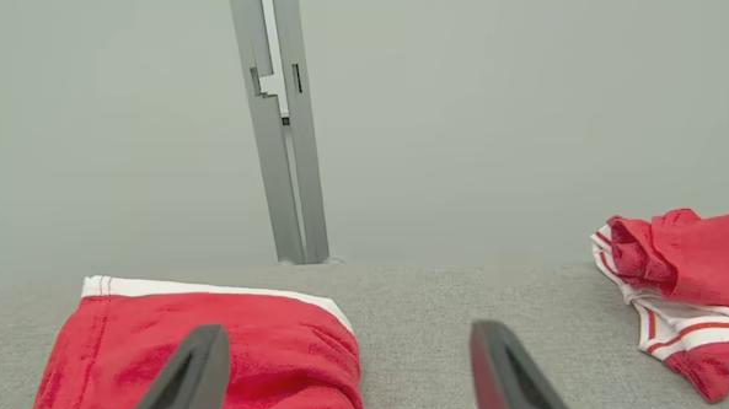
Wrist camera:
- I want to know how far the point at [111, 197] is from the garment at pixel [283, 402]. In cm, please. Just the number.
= 69.1
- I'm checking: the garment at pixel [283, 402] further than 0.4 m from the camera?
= No
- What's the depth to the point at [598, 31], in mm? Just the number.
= 738
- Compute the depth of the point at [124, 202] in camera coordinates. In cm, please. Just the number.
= 87.2
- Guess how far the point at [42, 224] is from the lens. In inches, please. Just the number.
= 35.3
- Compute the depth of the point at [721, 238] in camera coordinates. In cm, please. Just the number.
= 39.0
